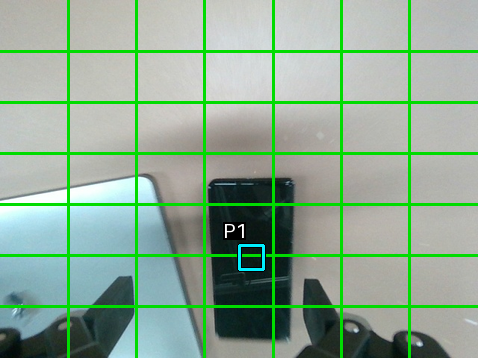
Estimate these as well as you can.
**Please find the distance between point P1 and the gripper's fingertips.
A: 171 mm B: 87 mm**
B

